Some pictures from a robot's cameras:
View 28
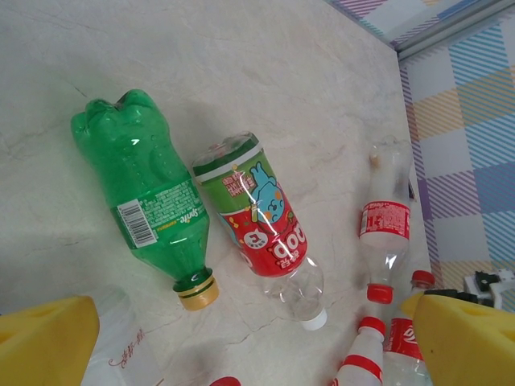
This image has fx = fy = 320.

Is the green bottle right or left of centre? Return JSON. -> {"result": "left"}
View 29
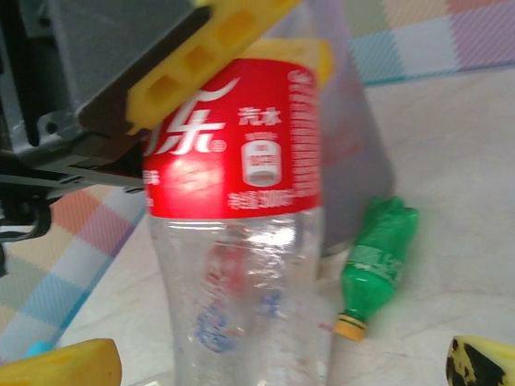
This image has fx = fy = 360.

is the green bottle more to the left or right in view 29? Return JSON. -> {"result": "right"}
